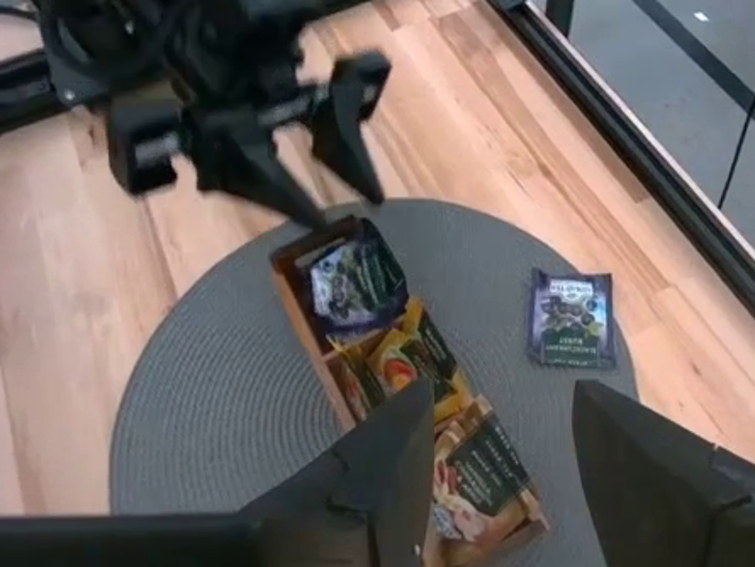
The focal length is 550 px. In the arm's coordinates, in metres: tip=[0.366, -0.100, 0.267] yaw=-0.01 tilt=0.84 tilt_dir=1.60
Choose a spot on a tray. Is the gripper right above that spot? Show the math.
Tray: at (486, 552)
Where the gripper would land: (493, 526)
Offset right in the picture: about -0.005 m
Offset up in the picture: about -0.013 m
Picture right, in the arm's axes = (cos(yaw), sin(yaw)) = (cos(-0.01), sin(-0.01)) = (1.000, -0.010)
Picture up, in the arm's axes = (-sin(yaw), cos(yaw)) = (0.010, 1.000)
Move = offset right * picture right + offset up * picture up = -0.005 * (1.000, -0.010) + (-0.013) * (0.010, 1.000) = (-0.005, -0.013) m
Target = tip + move = (0.366, -0.100) + (-0.005, -0.013) = (0.361, -0.113) m
Distance to move = sqrt((-0.005)^2 + (-0.013)^2) = 0.014 m
Lined up (within 0.02 m)? 0.014 < 0.02, so yes
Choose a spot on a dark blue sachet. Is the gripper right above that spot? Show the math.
Dark blue sachet: at (350, 279)
Where the gripper would land: (493, 526)
Offset right in the picture: about -0.092 m
Offset up in the picture: about 0.155 m
Picture right, in the arm's axes = (cos(yaw), sin(yaw)) = (cos(-0.01), sin(-0.01)) = (1.000, -0.010)
Picture up, in the arm's axes = (-sin(yaw), cos(yaw)) = (0.010, 1.000)
Move = offset right * picture right + offset up * picture up = -0.092 * (1.000, -0.010) + 0.155 * (0.010, 1.000) = (-0.090, 0.156) m
Target = tip + move = (0.366, -0.100) + (-0.090, 0.156) = (0.276, 0.056) m
Distance to move = sqrt((-0.090)^2 + 0.156^2) = 0.180 m
Lined up (within 0.02 m)? 0.180 >= 0.02, so no
